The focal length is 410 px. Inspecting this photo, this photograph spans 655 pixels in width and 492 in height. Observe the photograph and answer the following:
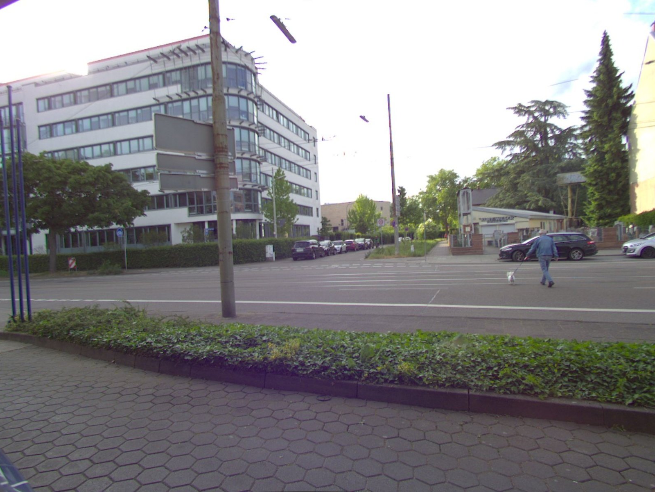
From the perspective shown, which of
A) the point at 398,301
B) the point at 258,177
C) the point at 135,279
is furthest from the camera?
the point at 258,177

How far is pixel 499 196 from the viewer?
76.8 meters

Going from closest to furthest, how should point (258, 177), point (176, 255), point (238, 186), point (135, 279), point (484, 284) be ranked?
point (238, 186), point (484, 284), point (135, 279), point (176, 255), point (258, 177)

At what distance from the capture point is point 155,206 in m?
42.6

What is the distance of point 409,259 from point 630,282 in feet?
56.1

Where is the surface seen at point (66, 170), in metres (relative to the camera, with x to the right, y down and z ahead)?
(-19.66, -5.51, 29.83)

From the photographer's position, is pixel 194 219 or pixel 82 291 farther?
pixel 194 219

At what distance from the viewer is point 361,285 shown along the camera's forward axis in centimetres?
1490

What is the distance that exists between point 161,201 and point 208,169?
4045 centimetres

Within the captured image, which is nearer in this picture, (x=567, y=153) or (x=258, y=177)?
(x=258, y=177)

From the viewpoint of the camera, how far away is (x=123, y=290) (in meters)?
18.1

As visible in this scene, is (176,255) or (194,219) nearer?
(176,255)

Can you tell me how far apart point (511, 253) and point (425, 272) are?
772 cm

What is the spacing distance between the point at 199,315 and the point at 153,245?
33259 mm

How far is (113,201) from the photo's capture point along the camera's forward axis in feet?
101

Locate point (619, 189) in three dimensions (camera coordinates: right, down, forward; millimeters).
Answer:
(27451, -5142, 39666)

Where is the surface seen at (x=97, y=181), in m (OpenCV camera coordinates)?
(-17.14, -4.69, 29.67)

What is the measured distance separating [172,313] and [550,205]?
7345cm

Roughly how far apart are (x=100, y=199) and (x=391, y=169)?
79.1ft

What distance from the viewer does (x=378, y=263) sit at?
28.1 m

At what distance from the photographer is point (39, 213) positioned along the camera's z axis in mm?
29044

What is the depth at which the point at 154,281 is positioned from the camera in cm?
2286

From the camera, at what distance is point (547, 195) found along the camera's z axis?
3063 inches
